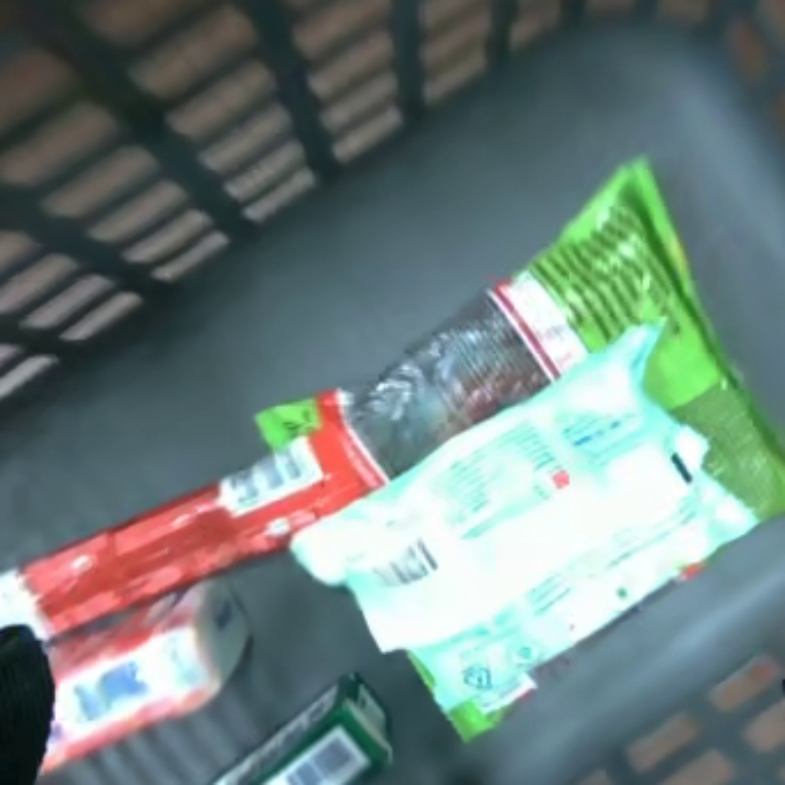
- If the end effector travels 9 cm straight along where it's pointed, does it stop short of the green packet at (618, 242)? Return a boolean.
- True
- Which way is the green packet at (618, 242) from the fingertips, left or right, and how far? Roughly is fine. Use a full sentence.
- Measured sideways from the fingers, the position of the green packet at (618, 242) is 7 cm right.
